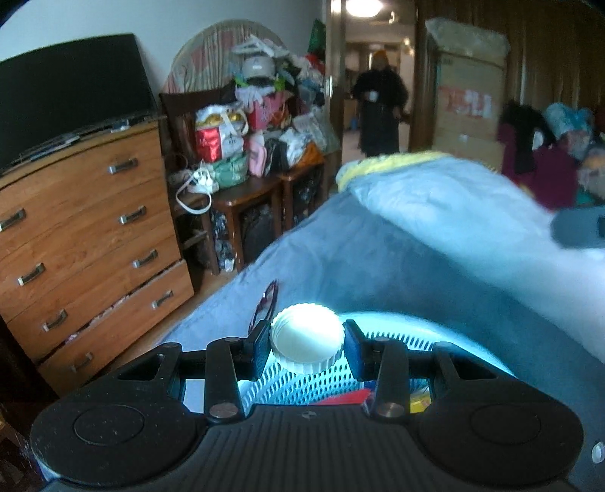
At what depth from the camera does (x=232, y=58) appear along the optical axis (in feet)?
4.718

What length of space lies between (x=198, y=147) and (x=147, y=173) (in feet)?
1.556

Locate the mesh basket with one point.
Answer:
(303,386)

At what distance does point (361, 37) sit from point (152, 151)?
253.3 cm

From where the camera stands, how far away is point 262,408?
2.41 inches

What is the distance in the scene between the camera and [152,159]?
0.910 metres

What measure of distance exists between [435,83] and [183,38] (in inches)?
60.64

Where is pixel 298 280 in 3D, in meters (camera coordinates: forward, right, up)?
(0.614, -0.025, -0.044)

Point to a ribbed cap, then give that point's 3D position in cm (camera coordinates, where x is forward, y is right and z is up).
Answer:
(306,339), at (13.1, -0.1, -3.8)

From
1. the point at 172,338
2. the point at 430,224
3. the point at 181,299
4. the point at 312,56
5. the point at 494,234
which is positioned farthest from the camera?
the point at 312,56

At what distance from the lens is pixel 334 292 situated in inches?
23.09

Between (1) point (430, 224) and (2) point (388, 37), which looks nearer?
(1) point (430, 224)

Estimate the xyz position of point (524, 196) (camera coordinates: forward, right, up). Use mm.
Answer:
(761, 744, 218)

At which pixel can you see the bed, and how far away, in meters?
(416, 273), 0.650 meters

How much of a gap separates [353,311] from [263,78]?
5.135 feet

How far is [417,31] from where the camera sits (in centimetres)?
153.6

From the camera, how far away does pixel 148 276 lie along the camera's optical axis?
103.4cm

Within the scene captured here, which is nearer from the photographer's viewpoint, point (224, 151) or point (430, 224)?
point (430, 224)

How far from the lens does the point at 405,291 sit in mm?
591

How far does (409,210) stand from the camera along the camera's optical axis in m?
0.805
